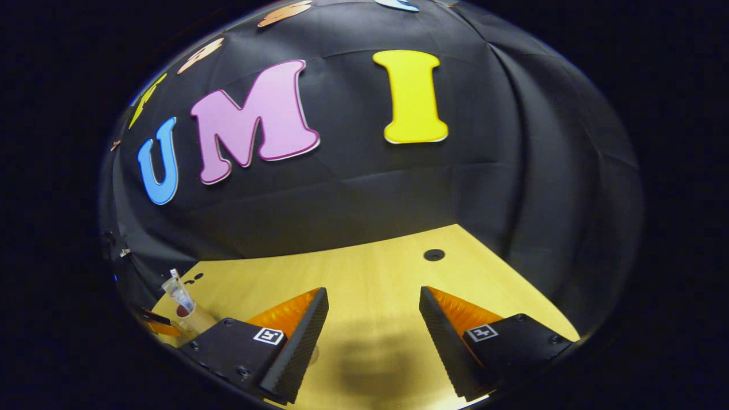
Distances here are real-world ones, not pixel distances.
how far between pixel column 368, row 315 and pixel column 495, row 198
Reply in plain English. As the crow flies, pixel column 368, row 315 to pixel column 495, row 198 is 20.8 in.
From the camera, how far is pixel column 495, row 198? Reply in plain English. Relative to the camera, pixel column 495, row 198 sits at a depth of 19.1 in.
Estimate, in the real 3D scene, the distance from pixel column 228, row 200 to pixel column 366, row 332. Reply in plain English. Pixel column 366, row 332 lies at a distance from pixel column 228, row 200 of about 19.9 in.
Which of pixel column 228, row 200 or pixel column 447, row 288 is the shorter distance from the camera? Reply in plain English. Between pixel column 228, row 200 and pixel column 447, row 288, the one closer to the camera is pixel column 447, row 288.
Measure how far pixel column 464, row 174 and pixel column 447, row 133 are from each other. Reply in plain English. Measured point to point, pixel column 464, row 174 and pixel column 447, row 133 are 5.7 in apart.
